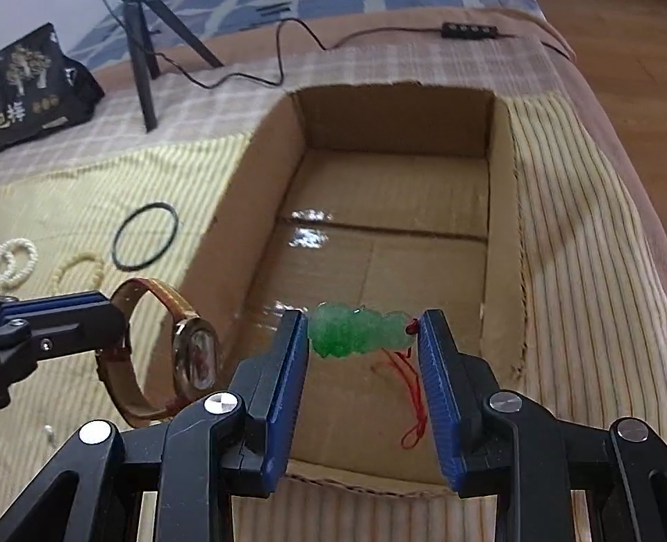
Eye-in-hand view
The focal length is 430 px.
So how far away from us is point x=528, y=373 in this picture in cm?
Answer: It's roughly 22.7 cm from the lens.
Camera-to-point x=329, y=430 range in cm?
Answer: 22.9 cm, roughly.
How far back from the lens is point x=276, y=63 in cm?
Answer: I'd estimate 47.3 cm.
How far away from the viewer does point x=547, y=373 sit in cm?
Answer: The camera is 22.4 cm from point x=547, y=373.
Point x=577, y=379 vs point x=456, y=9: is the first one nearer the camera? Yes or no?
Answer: yes
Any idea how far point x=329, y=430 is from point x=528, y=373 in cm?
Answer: About 11.8 cm.
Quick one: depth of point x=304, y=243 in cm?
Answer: I'd estimate 30.4 cm.
